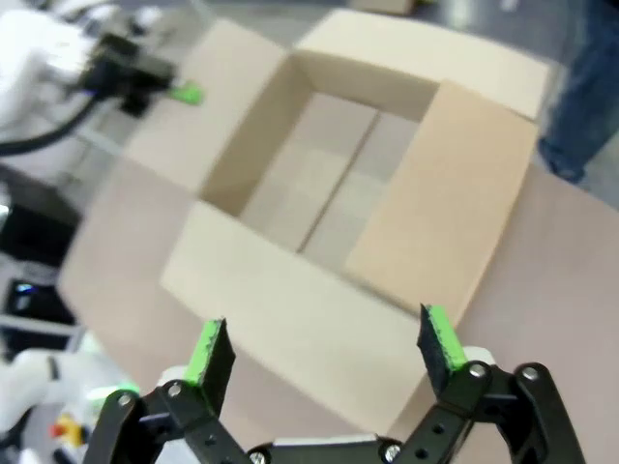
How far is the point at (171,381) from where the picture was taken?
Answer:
0.104 metres
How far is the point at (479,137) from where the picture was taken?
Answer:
0.322 metres
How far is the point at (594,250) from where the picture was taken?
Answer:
0.347 metres
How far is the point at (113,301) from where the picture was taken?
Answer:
0.590 metres
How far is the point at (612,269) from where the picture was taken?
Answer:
0.331 metres
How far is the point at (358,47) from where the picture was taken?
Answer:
0.431 metres
